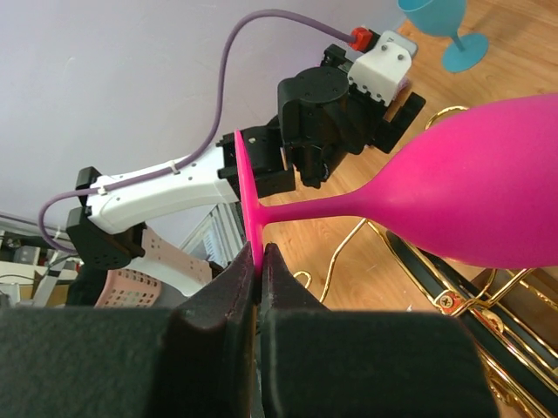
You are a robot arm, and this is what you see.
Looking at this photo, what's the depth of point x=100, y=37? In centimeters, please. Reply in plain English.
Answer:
The distance between the camera and point x=100, y=37 comes out to 61.4 cm.
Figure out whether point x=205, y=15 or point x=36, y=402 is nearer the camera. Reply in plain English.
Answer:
Point x=36, y=402 and point x=205, y=15 differ in depth, and the closer of them is point x=36, y=402.
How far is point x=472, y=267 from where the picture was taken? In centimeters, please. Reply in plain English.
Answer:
Along the camera's viewing axis, point x=472, y=267 is 47.5 cm out.
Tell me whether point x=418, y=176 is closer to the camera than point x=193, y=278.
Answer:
Yep
